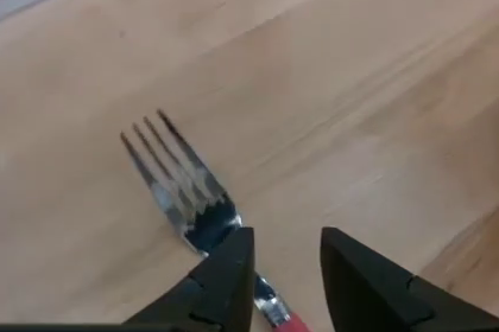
**Question:** Suppose the handle near (286, 331) got nudged directly away from the silver fork near (189, 193). Would it move to the left or right in the image?
**Answer:** Right.

**Question:** Which way, left or right, would the handle near (286, 331) travel in the picture if someone kicked it straight at the silver fork near (189, 193)?
**Answer:** Left.

